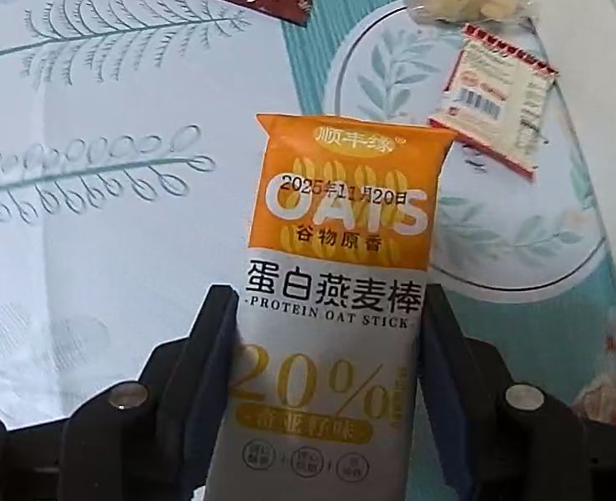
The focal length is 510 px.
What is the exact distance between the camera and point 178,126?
0.25 m

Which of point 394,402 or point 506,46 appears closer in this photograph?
point 394,402

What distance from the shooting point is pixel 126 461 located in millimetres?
71

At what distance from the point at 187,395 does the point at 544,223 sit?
249mm

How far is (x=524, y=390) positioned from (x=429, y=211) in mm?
51

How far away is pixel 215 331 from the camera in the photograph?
0.10 metres

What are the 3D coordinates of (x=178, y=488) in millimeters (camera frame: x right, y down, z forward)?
(-20, 38, 73)

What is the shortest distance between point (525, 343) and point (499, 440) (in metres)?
0.20

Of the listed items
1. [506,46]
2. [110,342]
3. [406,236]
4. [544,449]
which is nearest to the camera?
[544,449]

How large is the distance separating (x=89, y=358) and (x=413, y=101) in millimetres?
217

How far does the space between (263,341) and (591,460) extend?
0.07 m

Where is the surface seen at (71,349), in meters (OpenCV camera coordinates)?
(-0.106, 0.048, 0.214)

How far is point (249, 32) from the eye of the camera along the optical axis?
0.27m

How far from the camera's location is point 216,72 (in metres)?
0.26

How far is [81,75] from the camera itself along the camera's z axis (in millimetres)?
246

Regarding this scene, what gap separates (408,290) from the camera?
113 millimetres

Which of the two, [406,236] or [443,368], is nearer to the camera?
[443,368]

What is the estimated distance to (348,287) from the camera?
0.11m

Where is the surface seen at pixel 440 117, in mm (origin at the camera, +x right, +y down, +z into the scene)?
(73, -72, 271)

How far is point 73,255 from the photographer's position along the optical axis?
0.22m

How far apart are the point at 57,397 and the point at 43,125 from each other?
13.5 cm

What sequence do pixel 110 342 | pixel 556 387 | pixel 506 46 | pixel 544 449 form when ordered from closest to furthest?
1. pixel 544 449
2. pixel 110 342
3. pixel 556 387
4. pixel 506 46

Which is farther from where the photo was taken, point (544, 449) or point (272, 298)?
point (272, 298)
